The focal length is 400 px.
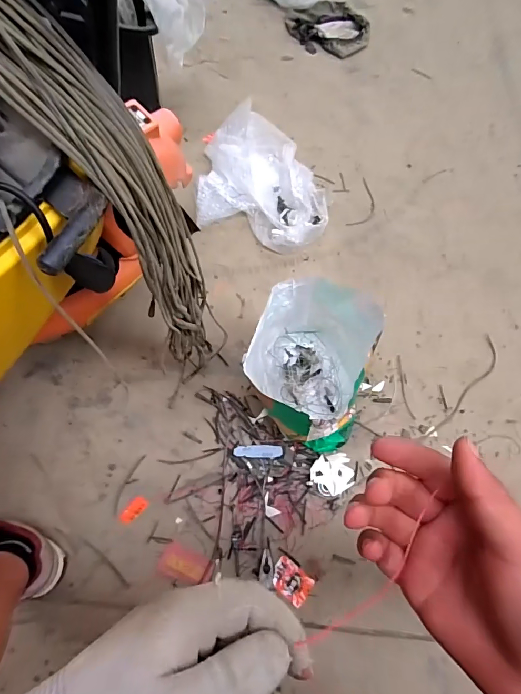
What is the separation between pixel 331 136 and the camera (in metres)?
1.181

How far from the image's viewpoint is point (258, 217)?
0.998 m

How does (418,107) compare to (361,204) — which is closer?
(361,204)

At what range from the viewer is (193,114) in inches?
45.96

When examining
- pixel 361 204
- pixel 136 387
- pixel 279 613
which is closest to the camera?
pixel 279 613

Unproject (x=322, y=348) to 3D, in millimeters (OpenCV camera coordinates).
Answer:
(133, 2, 853)

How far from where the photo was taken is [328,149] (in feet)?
3.794

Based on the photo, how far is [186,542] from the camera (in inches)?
27.29

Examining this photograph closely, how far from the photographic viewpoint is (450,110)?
125.6cm

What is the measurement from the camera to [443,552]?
0.761 feet

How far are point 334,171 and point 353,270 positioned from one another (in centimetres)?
34.2

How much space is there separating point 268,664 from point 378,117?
4.565 ft

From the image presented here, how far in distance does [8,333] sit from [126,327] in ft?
1.284

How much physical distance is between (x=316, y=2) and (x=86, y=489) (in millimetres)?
1728

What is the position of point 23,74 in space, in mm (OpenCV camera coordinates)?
(-176, -202, 291)

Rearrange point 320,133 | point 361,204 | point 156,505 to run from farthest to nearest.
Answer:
point 320,133, point 361,204, point 156,505

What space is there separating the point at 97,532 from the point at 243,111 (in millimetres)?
1120

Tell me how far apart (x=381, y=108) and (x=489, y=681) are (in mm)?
1410

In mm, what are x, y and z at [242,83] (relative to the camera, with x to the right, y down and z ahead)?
(-57, -822, 1231)

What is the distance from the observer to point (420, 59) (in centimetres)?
134.4

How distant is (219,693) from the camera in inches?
6.76

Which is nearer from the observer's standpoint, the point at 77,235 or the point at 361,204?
the point at 77,235

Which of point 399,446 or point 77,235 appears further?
point 77,235
